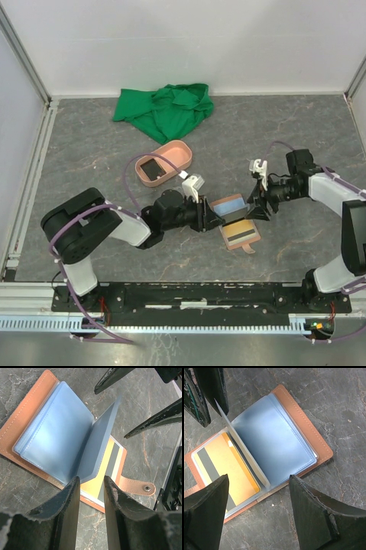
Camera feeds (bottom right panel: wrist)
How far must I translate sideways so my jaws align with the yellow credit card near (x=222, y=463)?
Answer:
Left: 0.045 m
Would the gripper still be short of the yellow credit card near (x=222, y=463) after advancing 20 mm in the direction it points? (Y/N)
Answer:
Y
